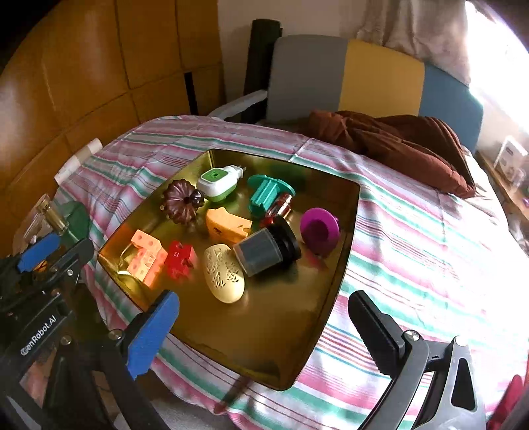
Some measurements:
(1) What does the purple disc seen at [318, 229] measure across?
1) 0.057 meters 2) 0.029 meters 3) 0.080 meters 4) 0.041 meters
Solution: 1)
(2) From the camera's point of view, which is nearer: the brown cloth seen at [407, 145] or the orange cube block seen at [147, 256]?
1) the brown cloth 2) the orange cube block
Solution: 2)
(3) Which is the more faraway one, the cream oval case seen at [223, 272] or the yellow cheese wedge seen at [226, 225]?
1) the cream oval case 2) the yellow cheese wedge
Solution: 2)
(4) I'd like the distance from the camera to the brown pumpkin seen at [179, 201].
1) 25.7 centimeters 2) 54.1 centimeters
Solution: 1)
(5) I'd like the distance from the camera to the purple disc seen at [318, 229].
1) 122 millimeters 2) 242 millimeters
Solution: 2)
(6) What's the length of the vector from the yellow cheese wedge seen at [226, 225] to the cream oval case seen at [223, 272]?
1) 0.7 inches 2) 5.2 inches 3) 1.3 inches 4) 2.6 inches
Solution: 4)
